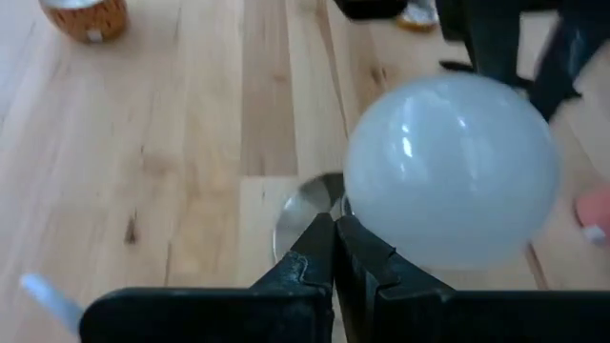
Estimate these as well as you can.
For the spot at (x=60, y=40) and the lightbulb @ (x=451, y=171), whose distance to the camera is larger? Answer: the spot at (x=60, y=40)
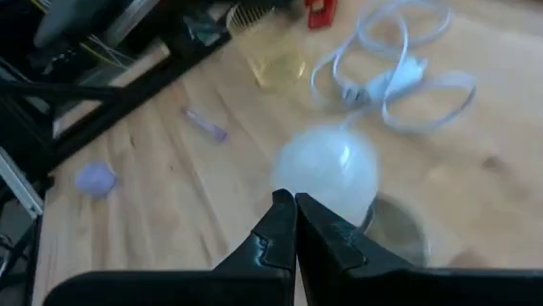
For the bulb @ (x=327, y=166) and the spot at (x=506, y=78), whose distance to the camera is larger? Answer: the spot at (x=506, y=78)
